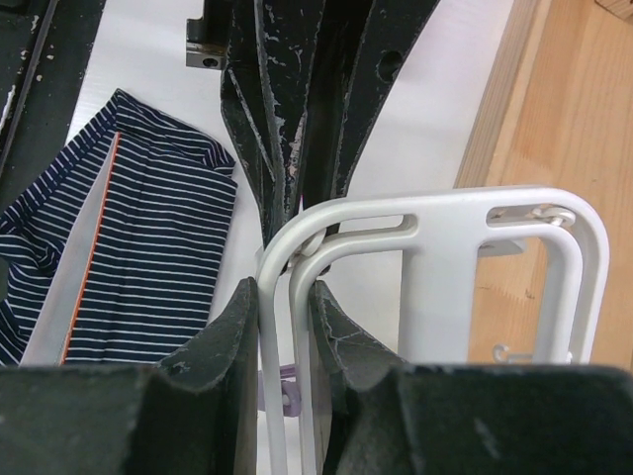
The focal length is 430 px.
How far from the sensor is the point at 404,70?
1.455 feet

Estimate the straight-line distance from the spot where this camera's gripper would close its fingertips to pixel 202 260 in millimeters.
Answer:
189

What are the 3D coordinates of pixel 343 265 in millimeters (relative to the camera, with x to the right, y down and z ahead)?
(23, 24, 369)

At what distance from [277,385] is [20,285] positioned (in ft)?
0.730

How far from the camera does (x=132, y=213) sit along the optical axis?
30.7cm

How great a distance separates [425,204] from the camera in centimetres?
14.3

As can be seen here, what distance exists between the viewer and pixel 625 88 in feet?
1.718

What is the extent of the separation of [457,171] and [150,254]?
0.298m

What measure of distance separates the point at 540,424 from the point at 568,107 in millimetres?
549

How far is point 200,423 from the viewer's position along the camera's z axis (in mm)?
48

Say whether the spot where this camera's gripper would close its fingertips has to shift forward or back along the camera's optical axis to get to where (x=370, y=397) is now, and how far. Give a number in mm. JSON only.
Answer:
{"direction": "back", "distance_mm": 106}

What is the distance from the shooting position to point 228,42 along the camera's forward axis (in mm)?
153

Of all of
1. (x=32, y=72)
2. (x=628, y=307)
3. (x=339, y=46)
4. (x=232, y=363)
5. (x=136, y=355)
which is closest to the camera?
(x=232, y=363)

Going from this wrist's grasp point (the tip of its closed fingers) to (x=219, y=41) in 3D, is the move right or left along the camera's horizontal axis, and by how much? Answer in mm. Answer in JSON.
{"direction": "left", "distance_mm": 27}

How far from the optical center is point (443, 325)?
15.8cm

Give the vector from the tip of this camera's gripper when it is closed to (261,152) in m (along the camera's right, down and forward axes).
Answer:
(-0.010, -0.049, 0.012)

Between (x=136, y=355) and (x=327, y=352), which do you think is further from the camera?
(x=136, y=355)

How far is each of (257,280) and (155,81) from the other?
0.296 meters

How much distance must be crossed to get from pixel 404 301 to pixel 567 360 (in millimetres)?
78

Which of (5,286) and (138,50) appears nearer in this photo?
(5,286)

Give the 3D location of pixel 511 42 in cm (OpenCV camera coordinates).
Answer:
(20.7, -20.8, 46.6)

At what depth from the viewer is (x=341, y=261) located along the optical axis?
1.212 feet

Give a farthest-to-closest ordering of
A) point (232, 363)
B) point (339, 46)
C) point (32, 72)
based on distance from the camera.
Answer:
point (32, 72), point (339, 46), point (232, 363)

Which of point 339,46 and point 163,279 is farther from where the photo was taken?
point 163,279

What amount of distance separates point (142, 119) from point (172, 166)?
0.168 ft

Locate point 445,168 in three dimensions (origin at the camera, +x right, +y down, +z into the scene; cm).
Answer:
(12.6, -6.7, 42.7)

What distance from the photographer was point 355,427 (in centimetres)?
5.1
